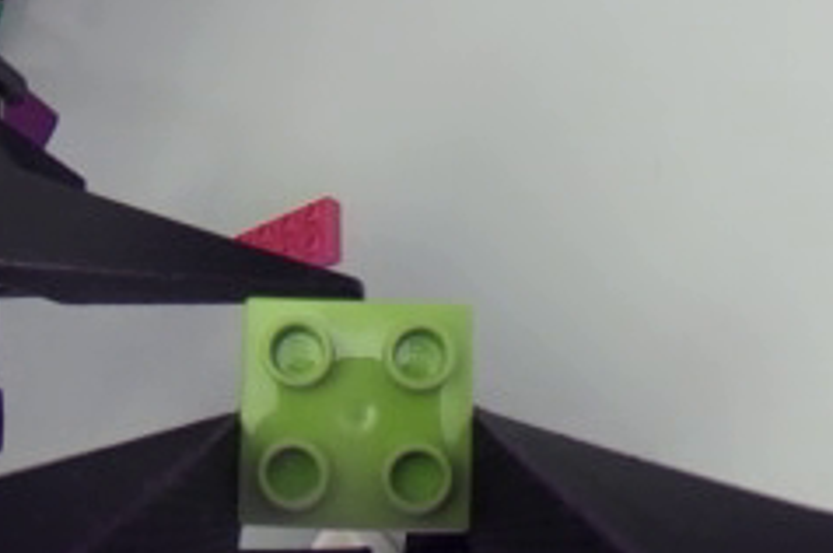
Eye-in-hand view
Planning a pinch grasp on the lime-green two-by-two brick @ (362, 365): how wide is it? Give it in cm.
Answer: 3.1 cm.
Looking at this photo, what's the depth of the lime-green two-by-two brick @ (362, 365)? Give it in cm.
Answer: 10.8 cm.
